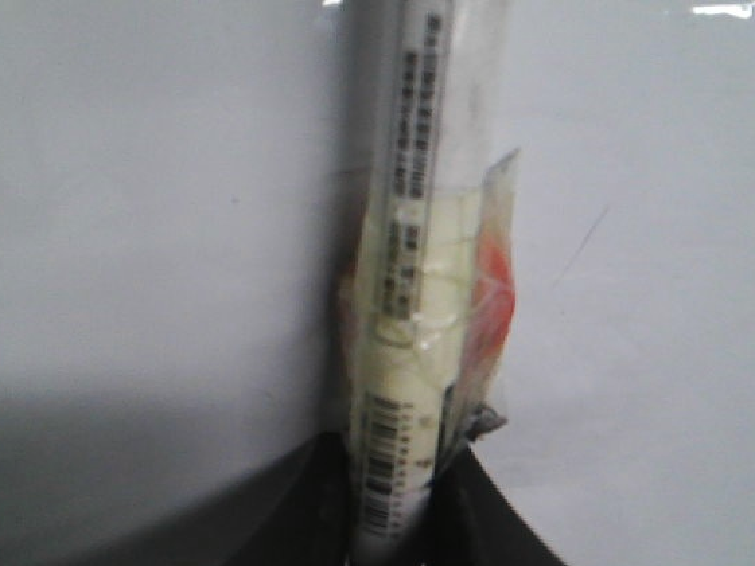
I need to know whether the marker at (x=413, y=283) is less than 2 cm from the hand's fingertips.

No.

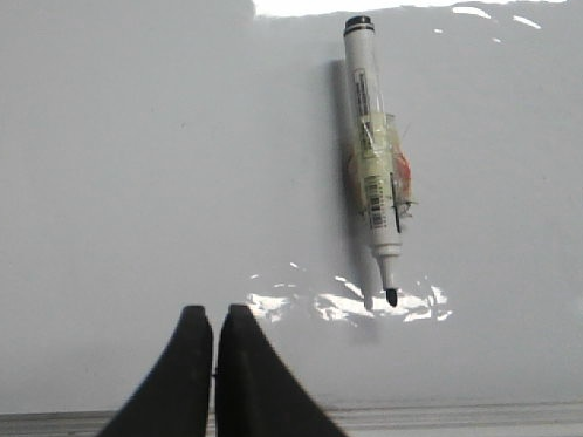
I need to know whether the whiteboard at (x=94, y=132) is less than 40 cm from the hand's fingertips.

Yes.

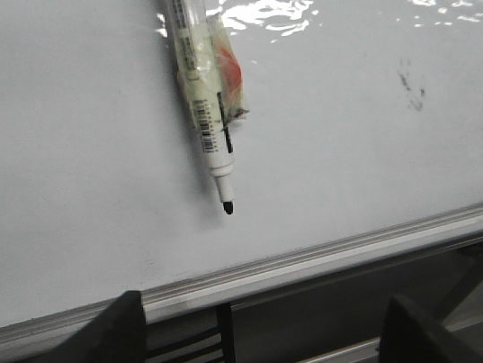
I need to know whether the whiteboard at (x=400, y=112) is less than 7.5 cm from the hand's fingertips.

No.

